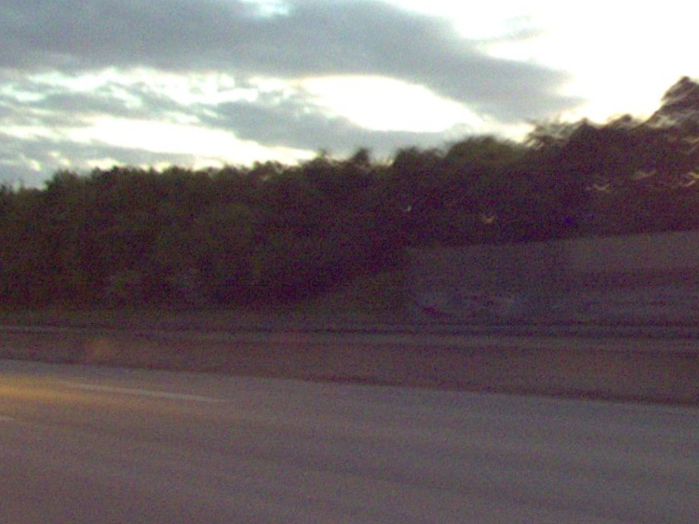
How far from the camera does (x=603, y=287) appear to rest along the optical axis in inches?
1639

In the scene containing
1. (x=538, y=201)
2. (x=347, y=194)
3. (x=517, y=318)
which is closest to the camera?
(x=517, y=318)

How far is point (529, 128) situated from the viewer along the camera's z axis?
2278 inches

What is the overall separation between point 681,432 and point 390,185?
56384 mm

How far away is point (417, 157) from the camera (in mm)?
67037

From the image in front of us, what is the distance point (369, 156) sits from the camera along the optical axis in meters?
72.3

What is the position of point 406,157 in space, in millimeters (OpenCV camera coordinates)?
(4197, -7295, 67166)

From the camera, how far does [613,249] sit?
4122 centimetres

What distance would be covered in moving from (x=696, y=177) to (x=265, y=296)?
101 feet

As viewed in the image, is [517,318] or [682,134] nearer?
[517,318]

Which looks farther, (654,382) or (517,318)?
(517,318)

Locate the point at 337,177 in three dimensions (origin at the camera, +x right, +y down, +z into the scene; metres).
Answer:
(-0.72, -6.53, 74.71)

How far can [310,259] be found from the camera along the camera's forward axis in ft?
216

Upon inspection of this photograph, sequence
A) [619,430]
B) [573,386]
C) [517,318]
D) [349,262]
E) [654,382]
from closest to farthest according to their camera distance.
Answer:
1. [619,430]
2. [654,382]
3. [573,386]
4. [517,318]
5. [349,262]

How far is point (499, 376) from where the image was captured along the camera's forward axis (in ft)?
57.0

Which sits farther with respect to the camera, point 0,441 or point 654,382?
point 654,382

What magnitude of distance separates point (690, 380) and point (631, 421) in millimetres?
1990

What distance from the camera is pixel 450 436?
11.5 meters

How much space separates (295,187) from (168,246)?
16.1 metres

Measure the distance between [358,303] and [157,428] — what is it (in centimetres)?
4787

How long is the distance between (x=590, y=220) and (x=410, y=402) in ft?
115

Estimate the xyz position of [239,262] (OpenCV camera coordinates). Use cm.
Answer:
(-837, 2, 7522)

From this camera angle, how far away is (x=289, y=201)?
70.0 meters
